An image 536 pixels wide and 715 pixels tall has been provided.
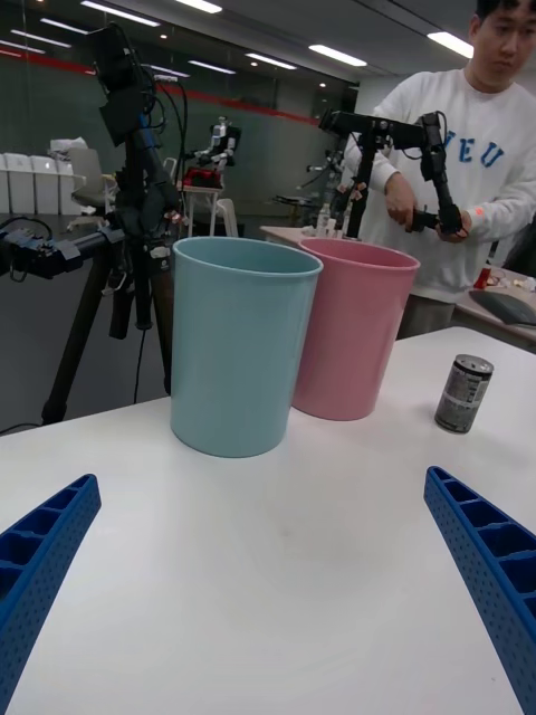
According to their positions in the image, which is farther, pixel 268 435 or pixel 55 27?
pixel 55 27

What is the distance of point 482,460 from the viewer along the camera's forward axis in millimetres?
549

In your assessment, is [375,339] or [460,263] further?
[460,263]

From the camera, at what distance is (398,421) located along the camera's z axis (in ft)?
1.970

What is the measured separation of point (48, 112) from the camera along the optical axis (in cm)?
406.0

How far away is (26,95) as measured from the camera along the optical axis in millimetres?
3935

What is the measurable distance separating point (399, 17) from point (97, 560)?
5.071m

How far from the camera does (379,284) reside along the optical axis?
486 millimetres

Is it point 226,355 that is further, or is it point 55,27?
point 55,27

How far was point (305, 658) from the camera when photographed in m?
0.298

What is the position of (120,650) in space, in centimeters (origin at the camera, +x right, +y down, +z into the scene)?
(-9.4, 18.7, 28.0)

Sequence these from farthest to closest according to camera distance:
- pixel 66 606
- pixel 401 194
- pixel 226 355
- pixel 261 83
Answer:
pixel 261 83
pixel 401 194
pixel 226 355
pixel 66 606

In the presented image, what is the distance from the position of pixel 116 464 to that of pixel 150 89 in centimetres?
48.3

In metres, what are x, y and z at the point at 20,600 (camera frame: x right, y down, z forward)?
(-0.054, 0.053, 0.095)

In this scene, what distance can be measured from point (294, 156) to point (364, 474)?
557.6 cm

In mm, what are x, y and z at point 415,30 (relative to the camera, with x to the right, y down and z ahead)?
(1418, -3121, 4121)

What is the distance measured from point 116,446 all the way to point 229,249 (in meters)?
0.251

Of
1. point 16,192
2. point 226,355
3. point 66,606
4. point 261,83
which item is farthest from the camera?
point 261,83

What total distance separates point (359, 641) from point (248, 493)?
159mm

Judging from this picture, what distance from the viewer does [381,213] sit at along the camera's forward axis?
1.191 m

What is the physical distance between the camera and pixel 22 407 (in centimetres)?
169.1

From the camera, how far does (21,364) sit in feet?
6.523

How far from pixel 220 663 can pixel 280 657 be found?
1.64 inches
